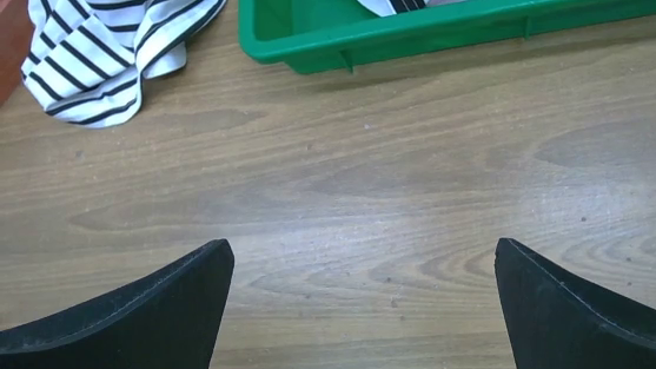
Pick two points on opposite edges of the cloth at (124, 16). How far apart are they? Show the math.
True size ≈ 15.6 cm
Endpoints: (31, 16), (212, 16)
Size in pixels = 212 − 31 = 181 px
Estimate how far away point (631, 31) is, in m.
0.309
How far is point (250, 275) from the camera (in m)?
0.341
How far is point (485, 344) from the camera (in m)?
0.295
